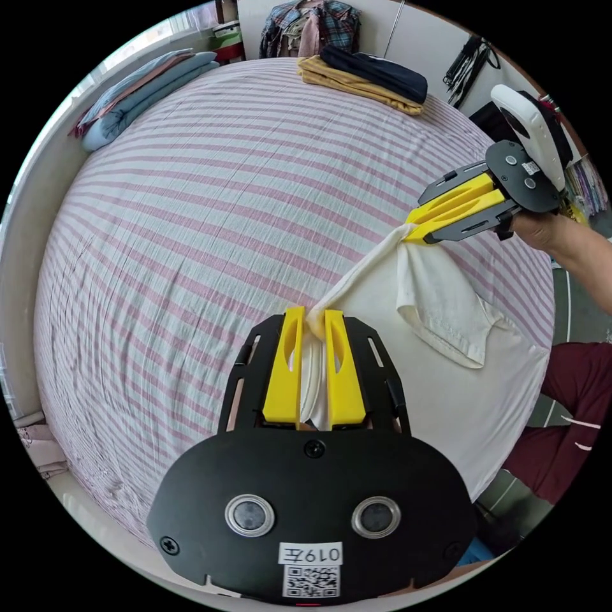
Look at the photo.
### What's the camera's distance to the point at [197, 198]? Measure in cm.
21.4 cm.

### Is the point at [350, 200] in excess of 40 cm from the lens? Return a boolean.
False

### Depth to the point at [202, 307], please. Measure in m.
0.208 m.

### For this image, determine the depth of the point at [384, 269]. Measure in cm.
21.7 cm.

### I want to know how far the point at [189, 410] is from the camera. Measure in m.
0.203 m.

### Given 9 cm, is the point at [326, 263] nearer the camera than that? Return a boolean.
False

